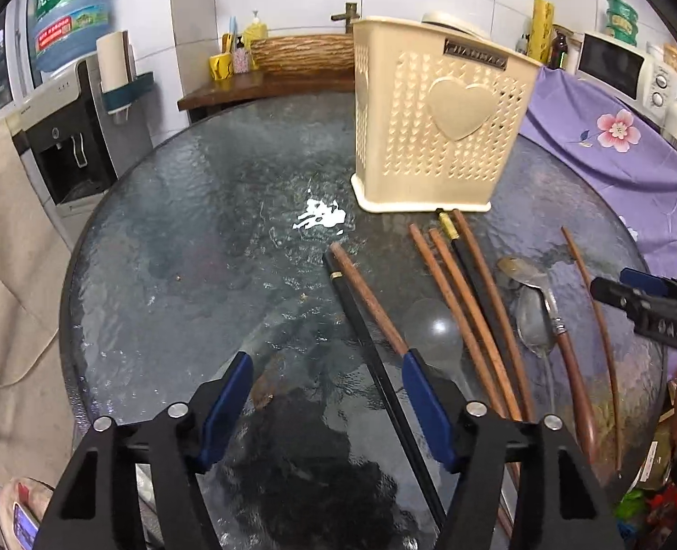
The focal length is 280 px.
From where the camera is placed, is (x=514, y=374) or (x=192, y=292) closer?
(x=514, y=374)

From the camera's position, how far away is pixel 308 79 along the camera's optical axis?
665 mm

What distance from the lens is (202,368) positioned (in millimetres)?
142

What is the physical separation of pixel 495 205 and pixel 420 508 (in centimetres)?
27.7

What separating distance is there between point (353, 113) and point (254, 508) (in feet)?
1.698

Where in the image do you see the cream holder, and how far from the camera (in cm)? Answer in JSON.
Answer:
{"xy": [435, 123], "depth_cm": 17.4}

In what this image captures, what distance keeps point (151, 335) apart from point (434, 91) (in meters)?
0.249

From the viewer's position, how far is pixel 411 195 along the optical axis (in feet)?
0.749

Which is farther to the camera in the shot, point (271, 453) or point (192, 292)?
point (192, 292)

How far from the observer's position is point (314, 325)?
0.538 ft

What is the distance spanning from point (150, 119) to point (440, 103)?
0.975 metres

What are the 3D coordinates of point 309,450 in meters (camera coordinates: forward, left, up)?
(0.117, 0.014, -0.085)

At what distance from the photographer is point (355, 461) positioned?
0.374 ft

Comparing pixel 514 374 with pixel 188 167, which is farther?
pixel 188 167

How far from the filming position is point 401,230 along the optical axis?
0.729 ft

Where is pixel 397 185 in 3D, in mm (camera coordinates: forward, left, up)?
(219, -49, 73)

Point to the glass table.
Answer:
(155, 266)

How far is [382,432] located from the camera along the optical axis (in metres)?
0.124

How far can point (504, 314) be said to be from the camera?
161 millimetres

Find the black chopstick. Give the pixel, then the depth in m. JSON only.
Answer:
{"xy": [366, 335], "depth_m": 0.161}
